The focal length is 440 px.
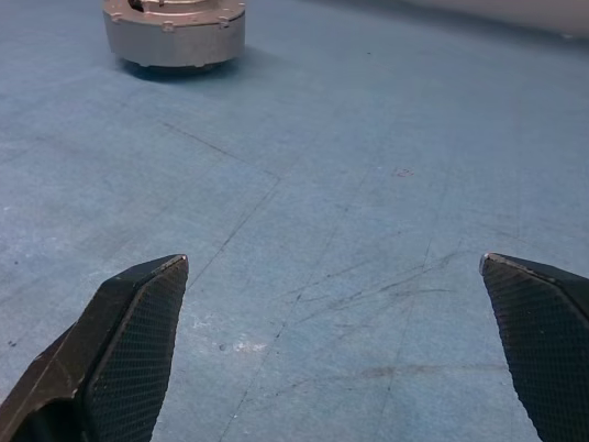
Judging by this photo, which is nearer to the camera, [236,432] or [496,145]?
[236,432]

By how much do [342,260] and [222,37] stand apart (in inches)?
7.37

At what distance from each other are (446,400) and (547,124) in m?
0.230

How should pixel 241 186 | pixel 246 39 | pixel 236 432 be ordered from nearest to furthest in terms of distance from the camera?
pixel 236 432, pixel 241 186, pixel 246 39

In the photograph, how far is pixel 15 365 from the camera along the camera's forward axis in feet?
0.427

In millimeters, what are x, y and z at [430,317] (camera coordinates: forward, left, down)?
(158, -50, 35)

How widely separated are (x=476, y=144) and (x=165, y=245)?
0.628 feet

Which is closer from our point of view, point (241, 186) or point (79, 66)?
point (241, 186)

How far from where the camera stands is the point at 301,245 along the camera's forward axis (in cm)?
18.1

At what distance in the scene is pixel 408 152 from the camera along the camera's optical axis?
0.808ft

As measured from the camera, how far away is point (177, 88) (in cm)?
28.1

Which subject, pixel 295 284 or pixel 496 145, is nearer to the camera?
pixel 295 284

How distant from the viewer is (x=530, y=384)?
84 mm

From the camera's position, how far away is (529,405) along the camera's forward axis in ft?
0.279

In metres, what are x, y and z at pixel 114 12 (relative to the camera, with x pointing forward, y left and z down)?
(0.270, 0.114, -0.133)

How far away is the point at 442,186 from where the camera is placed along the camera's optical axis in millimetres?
223

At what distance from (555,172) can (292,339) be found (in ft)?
0.618

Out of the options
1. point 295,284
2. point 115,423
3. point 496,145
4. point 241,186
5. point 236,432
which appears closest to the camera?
point 115,423

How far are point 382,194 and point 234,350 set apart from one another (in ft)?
0.365

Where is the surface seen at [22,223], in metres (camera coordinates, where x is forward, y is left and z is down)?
(0.176, 0.113, 0.001)

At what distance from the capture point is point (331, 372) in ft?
0.454

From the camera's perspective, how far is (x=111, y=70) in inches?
11.54

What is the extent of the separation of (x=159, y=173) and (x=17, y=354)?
0.341 ft
